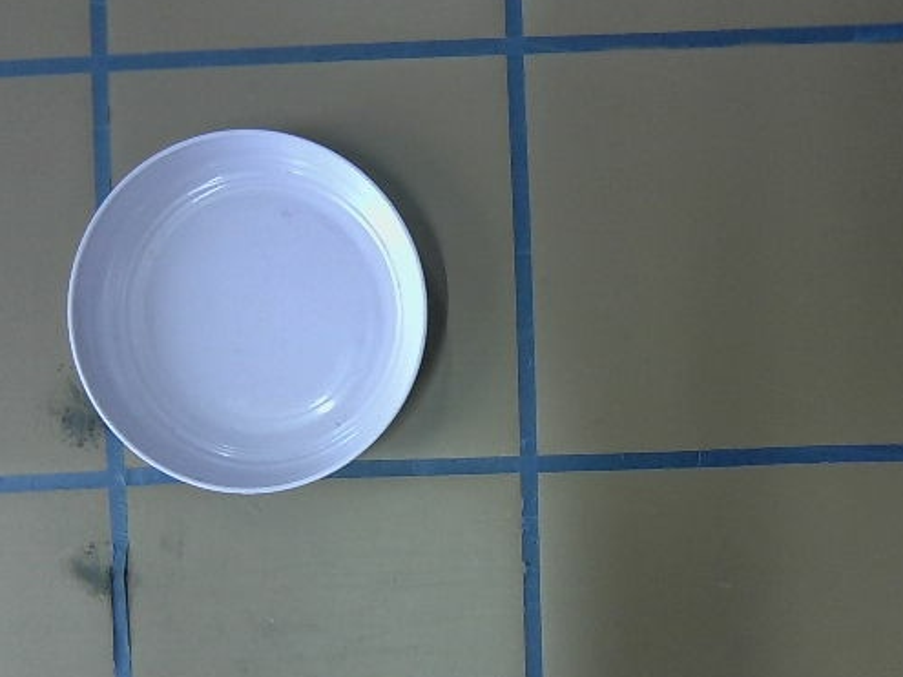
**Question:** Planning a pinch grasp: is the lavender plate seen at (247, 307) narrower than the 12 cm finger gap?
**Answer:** nope

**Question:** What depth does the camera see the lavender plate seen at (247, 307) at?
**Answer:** 48.4 cm

